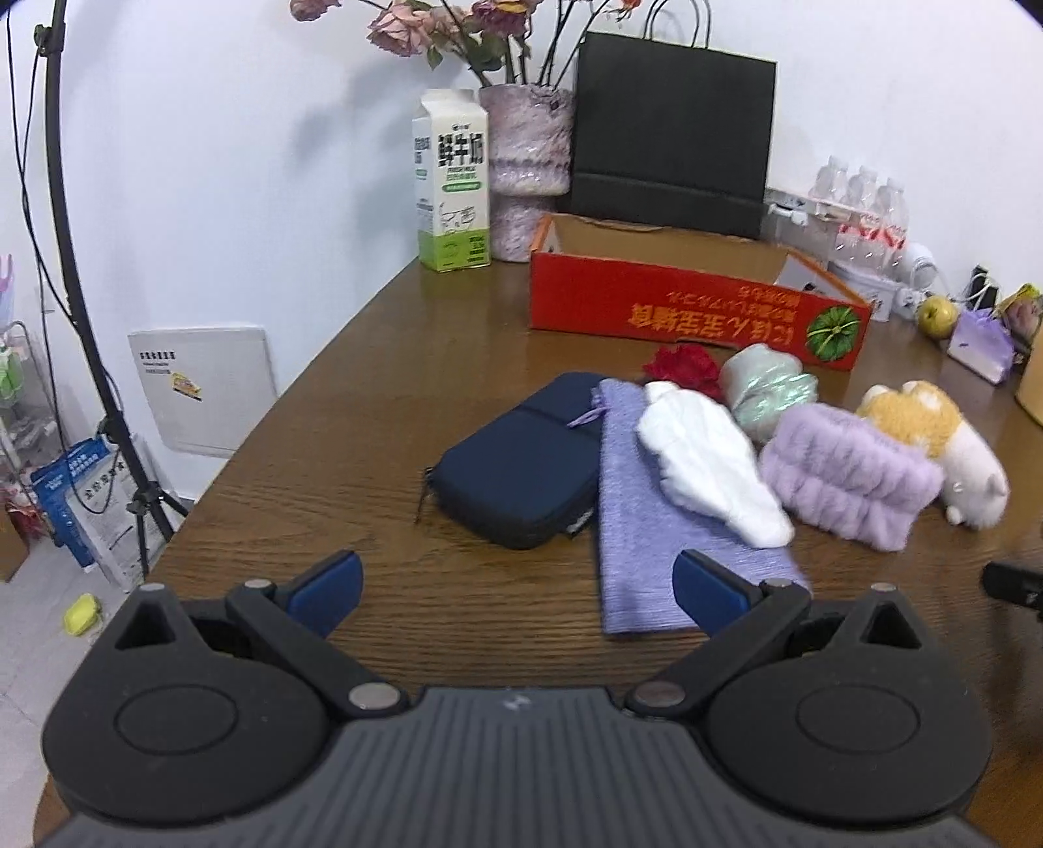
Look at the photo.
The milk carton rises twenty-two centimetres from the table.
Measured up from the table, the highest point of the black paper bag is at thirty-one centimetres.
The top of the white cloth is four centimetres above the table.
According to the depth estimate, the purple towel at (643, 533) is twenty-one centimetres from the camera.
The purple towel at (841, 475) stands six centimetres high.
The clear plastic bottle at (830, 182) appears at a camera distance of fifty-seven centimetres.
